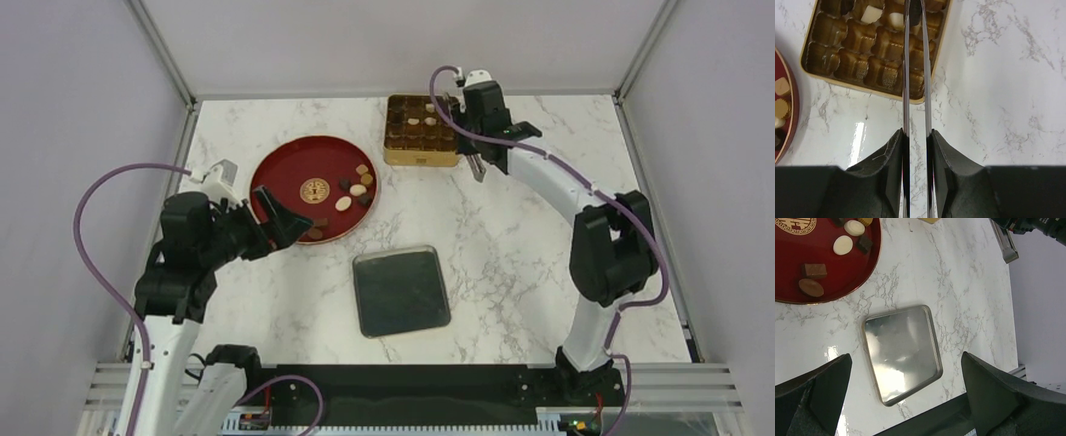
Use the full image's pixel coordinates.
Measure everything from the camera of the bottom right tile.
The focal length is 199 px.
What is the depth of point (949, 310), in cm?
54.4
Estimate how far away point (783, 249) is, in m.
0.299
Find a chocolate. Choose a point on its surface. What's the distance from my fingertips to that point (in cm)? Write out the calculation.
Where the fingertips would meet: at (904, 357), depth ≈ 14.9 cm
Chocolate: at (843, 245), depth ≈ 34.2 cm
Ahead = object depth - fingertip depth = 34.2 - 14.9 = 19.3 cm
Right of the fingertips ≈ -10.8 cm
Down from the fingertips ≈ -17.1 cm
Straight-line distance = √(ahead² + right² + down²) = √(19.3² + (-10.8)² + (-17.1)²) = 28.0 cm
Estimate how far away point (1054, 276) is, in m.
0.719
